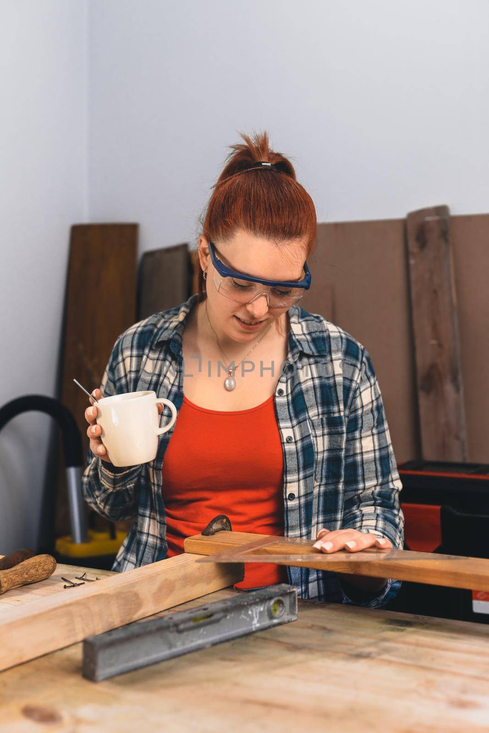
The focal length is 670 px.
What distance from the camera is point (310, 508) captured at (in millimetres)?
1416

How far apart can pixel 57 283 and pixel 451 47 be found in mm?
1722

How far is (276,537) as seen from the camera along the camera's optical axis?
1048mm

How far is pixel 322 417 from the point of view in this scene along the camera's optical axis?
1.47 m

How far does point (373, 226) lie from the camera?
7.88ft

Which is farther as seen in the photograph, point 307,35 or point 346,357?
point 307,35

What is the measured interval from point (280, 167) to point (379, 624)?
3.14 ft

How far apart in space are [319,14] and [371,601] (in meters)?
2.14

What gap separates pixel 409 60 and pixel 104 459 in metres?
1.87

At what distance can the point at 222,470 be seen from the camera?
1.39 m

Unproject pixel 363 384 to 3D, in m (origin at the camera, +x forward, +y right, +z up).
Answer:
(1.49, 0.26, -0.04)

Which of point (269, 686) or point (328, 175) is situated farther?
point (328, 175)

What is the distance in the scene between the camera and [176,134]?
9.07 feet

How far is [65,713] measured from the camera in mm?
623

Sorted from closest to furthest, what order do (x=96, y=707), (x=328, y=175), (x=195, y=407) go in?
(x=96, y=707) < (x=195, y=407) < (x=328, y=175)

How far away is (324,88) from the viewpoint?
2479 mm

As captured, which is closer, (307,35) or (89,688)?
(89,688)

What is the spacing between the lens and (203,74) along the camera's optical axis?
8.85 feet

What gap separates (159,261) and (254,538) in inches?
73.1

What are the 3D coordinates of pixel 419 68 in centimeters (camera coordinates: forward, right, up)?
(233, 60, 103)

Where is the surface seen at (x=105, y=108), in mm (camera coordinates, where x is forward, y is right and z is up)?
(2908, -599, 1113)

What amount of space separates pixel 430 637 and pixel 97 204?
8.33ft

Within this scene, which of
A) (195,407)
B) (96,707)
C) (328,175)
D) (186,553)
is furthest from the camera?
(328,175)
